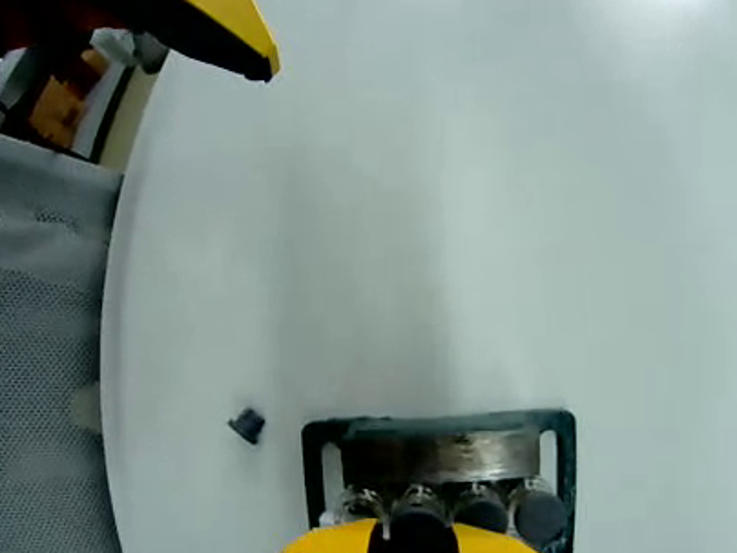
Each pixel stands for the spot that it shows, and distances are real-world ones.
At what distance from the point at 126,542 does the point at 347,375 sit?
210mm

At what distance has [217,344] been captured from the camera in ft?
0.683

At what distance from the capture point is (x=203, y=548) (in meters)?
0.178

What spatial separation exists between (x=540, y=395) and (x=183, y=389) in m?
0.200

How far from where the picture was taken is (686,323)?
168mm

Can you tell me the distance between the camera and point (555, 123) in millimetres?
213

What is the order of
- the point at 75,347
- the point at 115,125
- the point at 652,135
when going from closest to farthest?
the point at 652,135 < the point at 75,347 < the point at 115,125

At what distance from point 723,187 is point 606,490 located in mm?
226

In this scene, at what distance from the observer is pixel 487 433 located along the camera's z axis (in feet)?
0.440

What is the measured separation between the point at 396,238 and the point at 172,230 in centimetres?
14.8

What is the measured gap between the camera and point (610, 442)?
160 mm

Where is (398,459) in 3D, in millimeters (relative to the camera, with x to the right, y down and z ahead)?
(11, 69, 136)

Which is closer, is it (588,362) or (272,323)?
(588,362)

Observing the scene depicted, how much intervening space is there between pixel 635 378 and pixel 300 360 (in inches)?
7.16

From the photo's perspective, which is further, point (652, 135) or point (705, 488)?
point (652, 135)

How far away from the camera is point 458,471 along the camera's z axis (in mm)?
130

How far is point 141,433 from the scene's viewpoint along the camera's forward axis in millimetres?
203

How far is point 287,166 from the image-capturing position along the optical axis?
0.231 m

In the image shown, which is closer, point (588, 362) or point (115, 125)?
point (588, 362)

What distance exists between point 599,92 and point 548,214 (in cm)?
11.7

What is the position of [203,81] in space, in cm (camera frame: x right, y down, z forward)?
(-13.7, -16.6, 27.2)

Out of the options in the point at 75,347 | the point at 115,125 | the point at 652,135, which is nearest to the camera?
the point at 652,135

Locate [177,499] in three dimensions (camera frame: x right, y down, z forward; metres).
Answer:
(-0.122, 0.129, 0.188)
